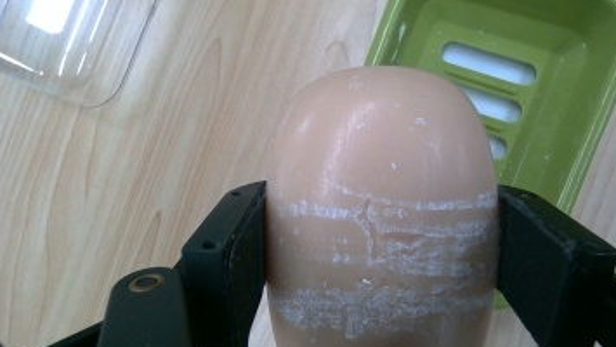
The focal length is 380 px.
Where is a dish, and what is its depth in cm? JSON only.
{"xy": [526, 75], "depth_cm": 15.7}
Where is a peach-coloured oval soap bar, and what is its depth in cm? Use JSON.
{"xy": [386, 231], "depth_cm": 7.4}
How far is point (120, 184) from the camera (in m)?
0.203
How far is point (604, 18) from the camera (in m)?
0.137
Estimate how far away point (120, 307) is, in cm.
6.1
